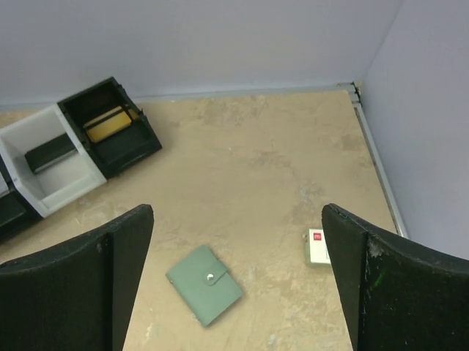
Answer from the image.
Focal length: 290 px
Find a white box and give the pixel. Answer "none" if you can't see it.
column 317, row 247
